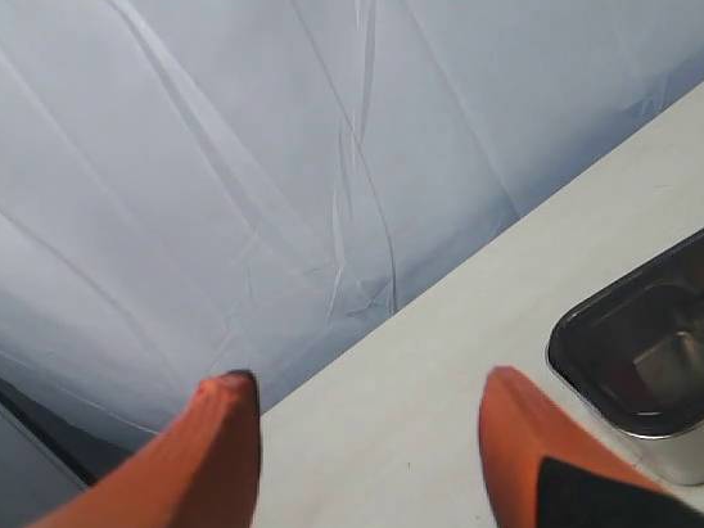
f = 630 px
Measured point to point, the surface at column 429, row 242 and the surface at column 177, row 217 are 336 millimeters apart.
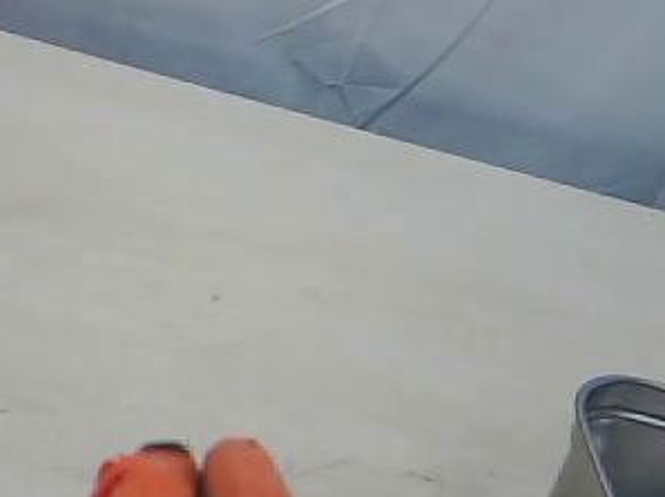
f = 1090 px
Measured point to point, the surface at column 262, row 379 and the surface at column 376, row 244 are 158 millimeters apart.
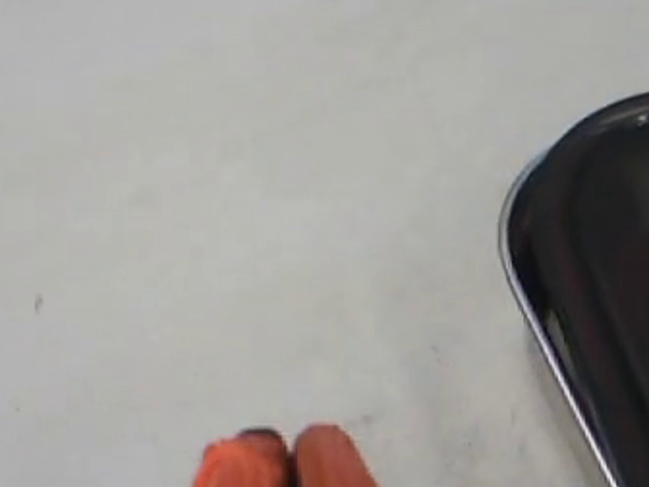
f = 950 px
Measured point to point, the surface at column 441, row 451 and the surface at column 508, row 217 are 76 millimeters apart.
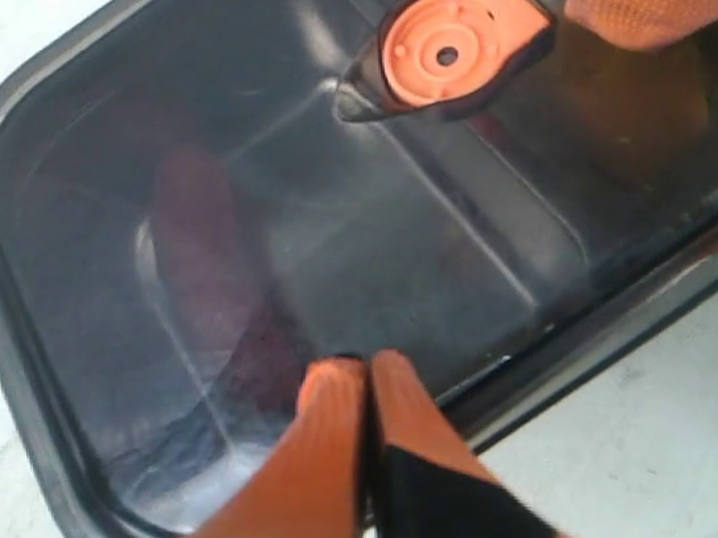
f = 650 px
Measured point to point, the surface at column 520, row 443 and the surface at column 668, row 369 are 43 millimeters apart.
